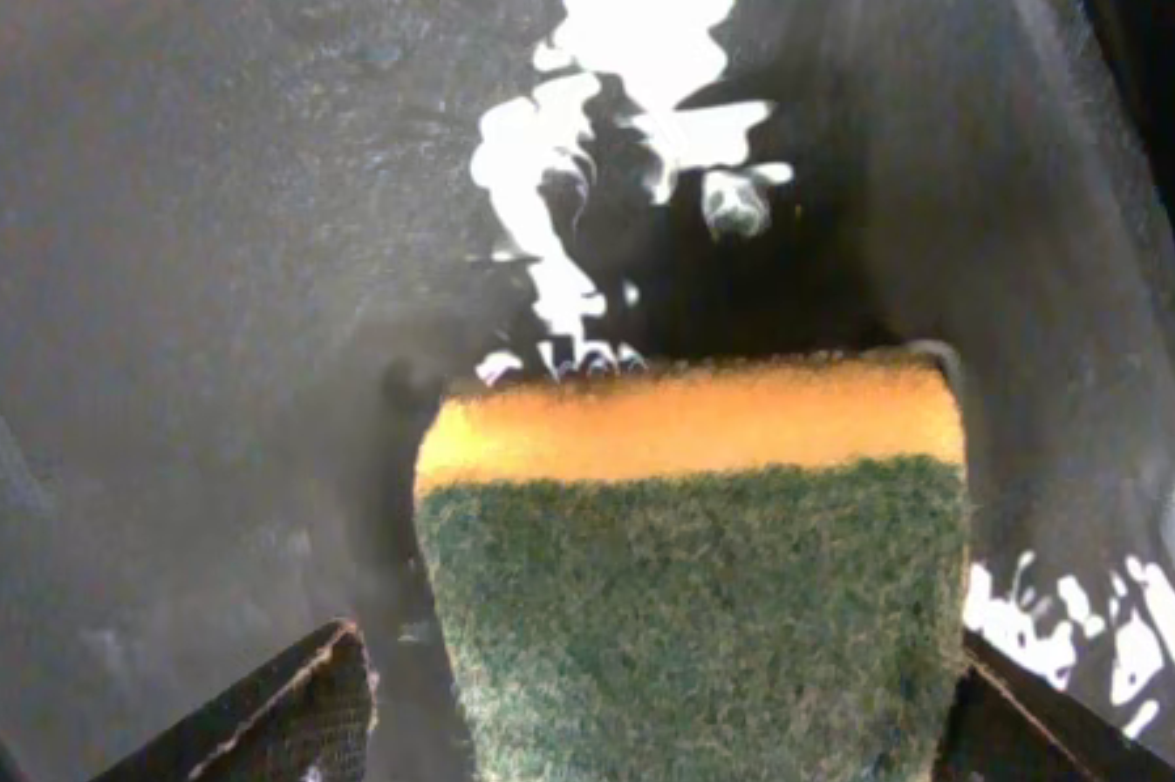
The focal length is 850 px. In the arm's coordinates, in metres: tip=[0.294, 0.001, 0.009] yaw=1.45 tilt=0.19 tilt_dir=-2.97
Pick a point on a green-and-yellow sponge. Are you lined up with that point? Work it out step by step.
Green-and-yellow sponge: at (689, 576)
Where the gripper would land: (639, 671)
Error right in the image ≈ 0.006 m
Error up in the image ≈ 0.017 m
Image right, in the arm's axes = (cos(yaw), sin(yaw)) = (cos(1.45), sin(1.45)) = (0.121, 0.993)
Image up, in the arm's axes = (-sin(yaw), cos(yaw)) = (-0.993, 0.121)
Move = error right * image right + error up * image up = 0.006 * (0.121, 0.993) + 0.017 * (-0.993, 0.121) = (-0.016, 0.008) m
Target = tip + move = (0.294, 0.001) + (-0.016, 0.008) = (0.278, 0.009) m
Distance to move = sqrt((-0.016)^2 + 0.008^2) = 0.018 m
Lined up (within 0.02 m)? 0.018 < 0.02, so yes
